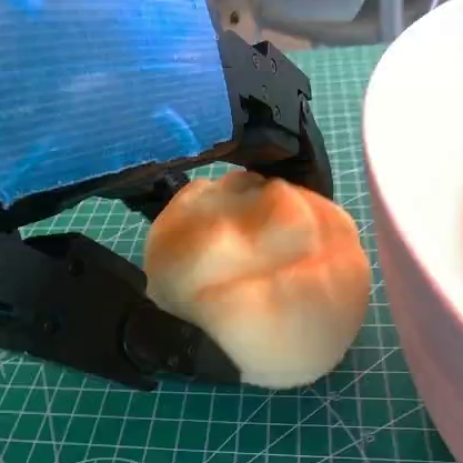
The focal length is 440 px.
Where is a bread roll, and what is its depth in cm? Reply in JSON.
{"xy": [255, 258], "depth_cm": 12.5}
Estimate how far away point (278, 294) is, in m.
0.124
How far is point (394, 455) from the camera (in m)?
0.133
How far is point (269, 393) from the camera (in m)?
0.151
